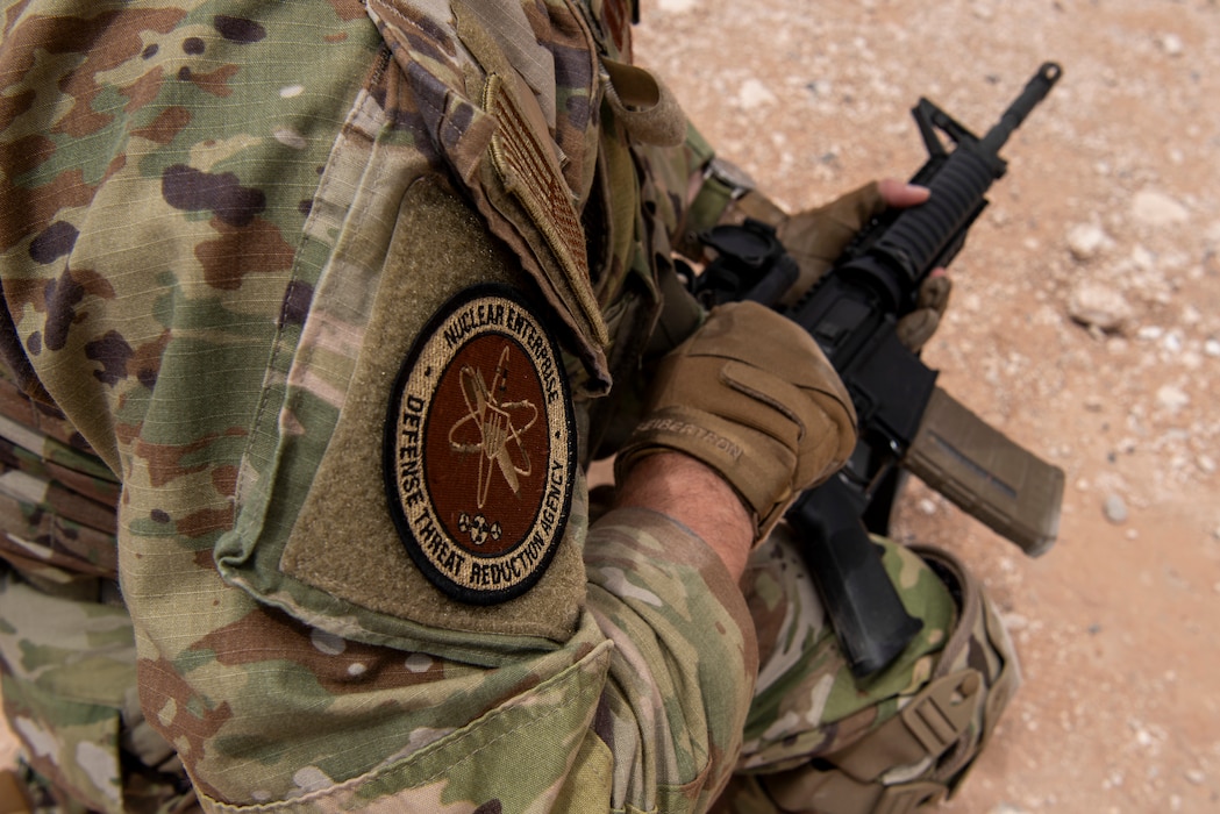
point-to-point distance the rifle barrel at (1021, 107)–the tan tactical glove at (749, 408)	0.474m
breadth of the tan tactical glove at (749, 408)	0.106m
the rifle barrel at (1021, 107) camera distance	0.913m
